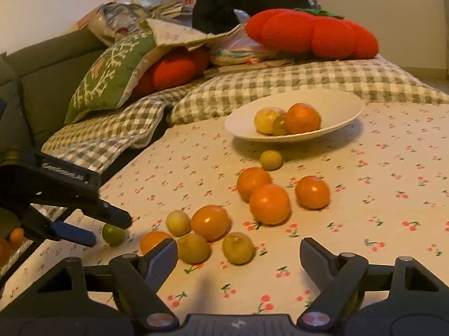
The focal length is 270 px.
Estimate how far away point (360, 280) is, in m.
0.075
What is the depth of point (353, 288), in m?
0.069
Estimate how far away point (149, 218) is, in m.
0.302
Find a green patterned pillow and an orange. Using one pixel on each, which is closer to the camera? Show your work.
Green patterned pillow: at (108, 83), depth ≈ 58.5 cm
Orange: at (270, 205), depth ≈ 23.1 cm
Compare the depths: 23.1 < 58.5
Closer to the camera: orange
